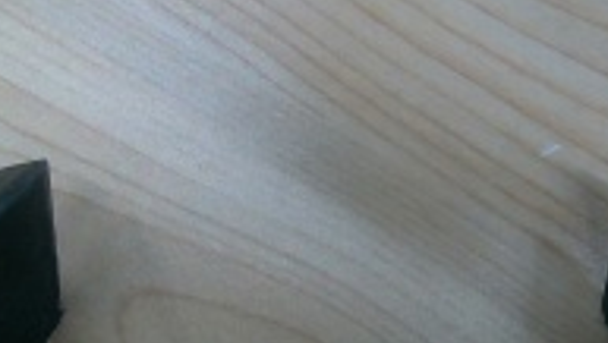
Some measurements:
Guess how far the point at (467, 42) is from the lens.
0.125 metres
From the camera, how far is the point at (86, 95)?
0.116 metres
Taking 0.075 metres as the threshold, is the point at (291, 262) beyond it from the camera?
yep
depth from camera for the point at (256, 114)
0.116 metres
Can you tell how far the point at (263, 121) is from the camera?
0.115 metres
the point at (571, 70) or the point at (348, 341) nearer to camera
the point at (348, 341)
